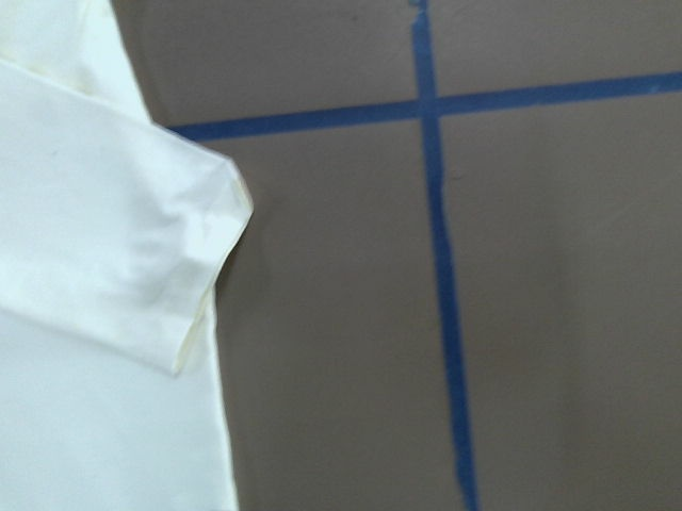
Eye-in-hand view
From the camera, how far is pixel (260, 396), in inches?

Maybe 10.2 in.

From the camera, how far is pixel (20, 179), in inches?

Maybe 10.7 in.

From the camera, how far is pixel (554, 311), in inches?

Maybe 9.7 in.

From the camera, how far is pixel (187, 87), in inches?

Maybe 10.5 in.

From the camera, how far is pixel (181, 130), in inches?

Maybe 10.5 in.

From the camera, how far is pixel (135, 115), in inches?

Maybe 10.3 in.

